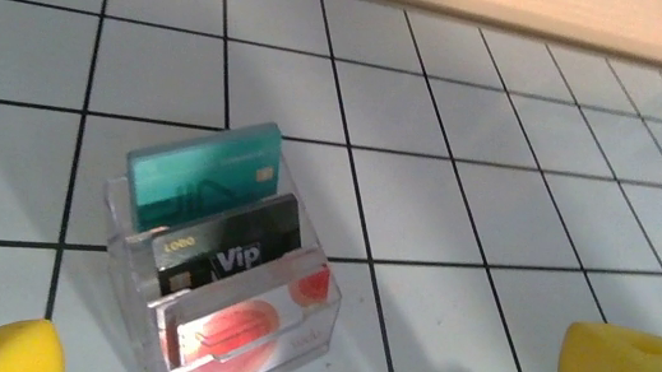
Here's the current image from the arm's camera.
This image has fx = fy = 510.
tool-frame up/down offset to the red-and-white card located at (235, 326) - Down 4 inches
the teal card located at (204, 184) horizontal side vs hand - Left
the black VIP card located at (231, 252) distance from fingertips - 7 inches
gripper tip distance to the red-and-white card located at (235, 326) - 7 inches
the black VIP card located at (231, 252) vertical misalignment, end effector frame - Down 4 inches
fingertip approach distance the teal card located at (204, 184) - 7 inches
